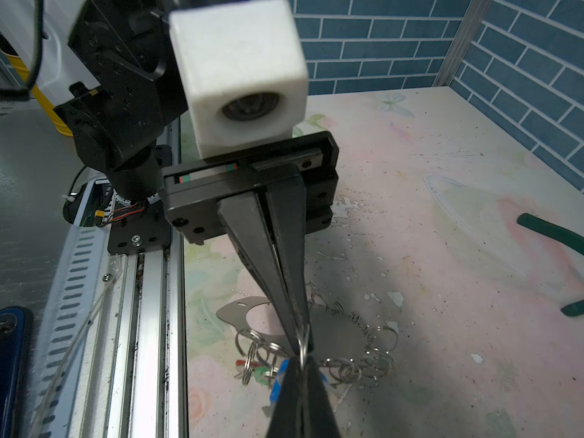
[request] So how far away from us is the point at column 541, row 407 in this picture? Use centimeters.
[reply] ~24.0 cm
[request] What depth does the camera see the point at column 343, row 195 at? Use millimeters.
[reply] ~407 mm
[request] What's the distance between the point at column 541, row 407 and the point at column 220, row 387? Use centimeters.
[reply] ~33.0 cm
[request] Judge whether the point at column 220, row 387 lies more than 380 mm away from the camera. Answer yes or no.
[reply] No
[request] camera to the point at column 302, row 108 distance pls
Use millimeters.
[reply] ~78 mm
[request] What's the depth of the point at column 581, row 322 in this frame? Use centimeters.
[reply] ~29.8 cm
